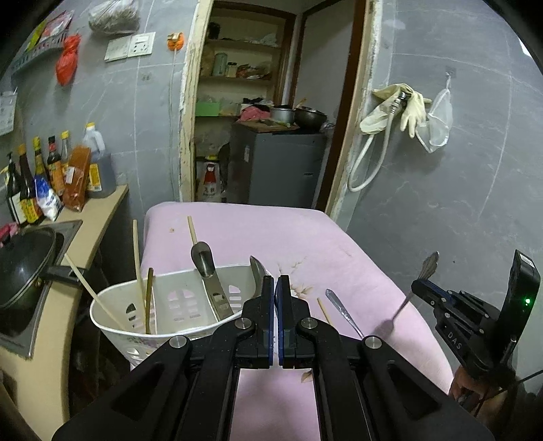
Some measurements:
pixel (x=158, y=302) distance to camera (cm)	19.9
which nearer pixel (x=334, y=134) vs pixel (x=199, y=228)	pixel (x=199, y=228)
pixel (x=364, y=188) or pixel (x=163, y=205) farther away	pixel (x=364, y=188)
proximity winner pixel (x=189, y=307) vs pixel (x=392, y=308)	pixel (x=189, y=307)
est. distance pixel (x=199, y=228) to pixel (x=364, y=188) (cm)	86.0
